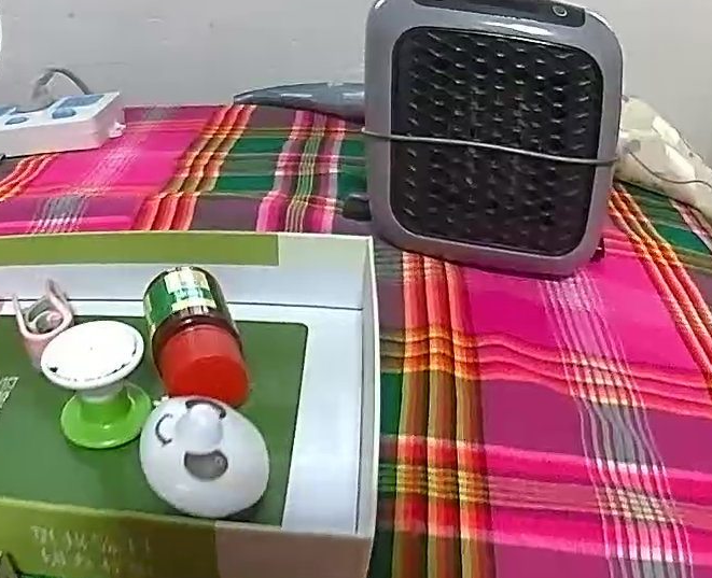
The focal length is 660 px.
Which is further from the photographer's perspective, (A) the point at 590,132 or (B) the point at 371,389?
(A) the point at 590,132

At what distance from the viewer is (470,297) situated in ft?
0.976

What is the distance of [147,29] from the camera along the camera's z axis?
630 mm

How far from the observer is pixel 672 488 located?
210 millimetres

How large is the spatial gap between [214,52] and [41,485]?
55.3cm

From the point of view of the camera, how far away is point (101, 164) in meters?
0.432

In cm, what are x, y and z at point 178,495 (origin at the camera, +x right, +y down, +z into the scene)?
(-4.8, 5.6, 17.0)

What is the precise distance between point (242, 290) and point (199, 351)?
0.236 feet

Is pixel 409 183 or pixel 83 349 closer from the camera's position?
pixel 83 349

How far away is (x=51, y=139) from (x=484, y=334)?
0.354 meters

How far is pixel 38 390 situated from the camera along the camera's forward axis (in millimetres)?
225

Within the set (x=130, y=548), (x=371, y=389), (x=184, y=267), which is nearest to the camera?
(x=130, y=548)

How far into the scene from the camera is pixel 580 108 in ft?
0.889

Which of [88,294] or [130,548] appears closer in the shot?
[130,548]

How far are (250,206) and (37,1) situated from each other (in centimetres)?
45.6

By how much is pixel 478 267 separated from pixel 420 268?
0.032 meters

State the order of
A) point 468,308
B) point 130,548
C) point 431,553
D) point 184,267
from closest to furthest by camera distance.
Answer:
point 130,548, point 431,553, point 184,267, point 468,308

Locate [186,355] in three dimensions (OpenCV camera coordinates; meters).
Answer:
(-0.054, 0.021, 0.205)

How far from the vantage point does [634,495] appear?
0.205 m

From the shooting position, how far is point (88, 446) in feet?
0.655

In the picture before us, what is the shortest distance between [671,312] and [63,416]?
28.5cm

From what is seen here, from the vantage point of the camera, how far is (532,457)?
8.53 inches

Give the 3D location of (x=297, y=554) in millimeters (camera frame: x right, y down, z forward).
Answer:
(-12, 62, 146)
